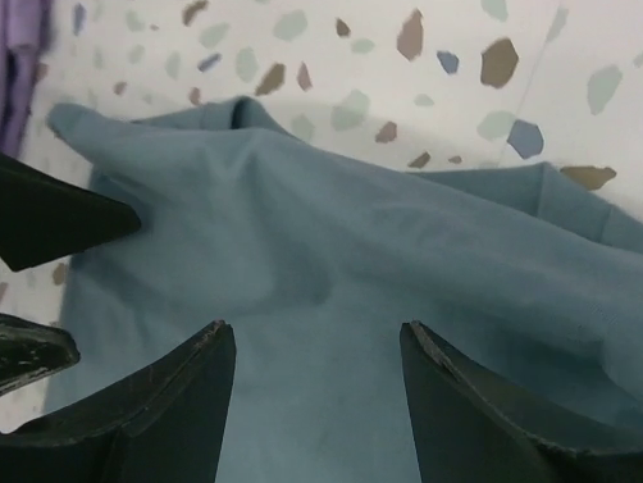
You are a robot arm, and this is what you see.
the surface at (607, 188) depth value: 17.9 cm.
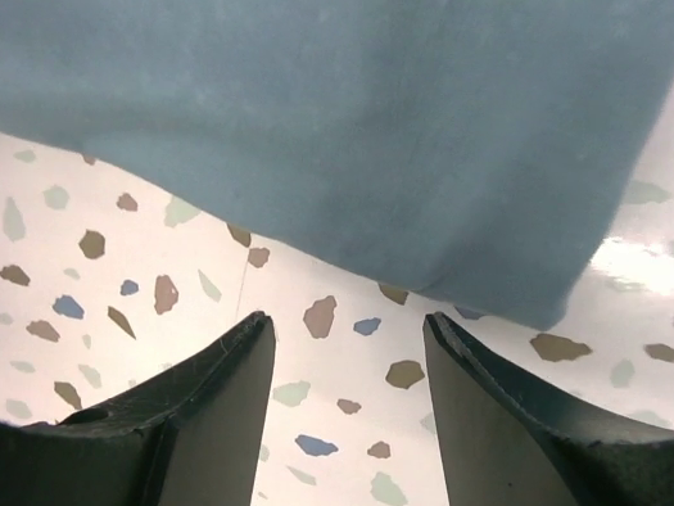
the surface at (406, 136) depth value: 15.3 cm.
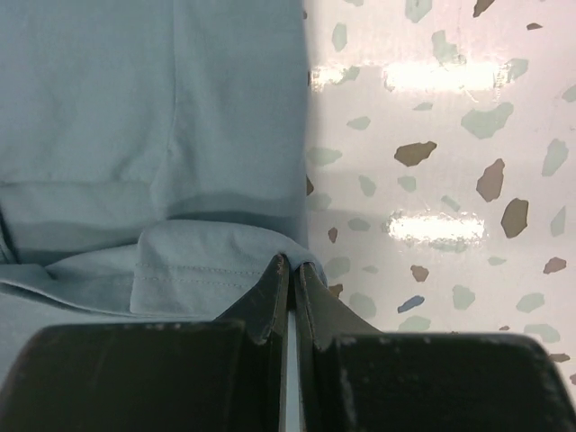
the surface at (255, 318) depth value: 8.3 cm.
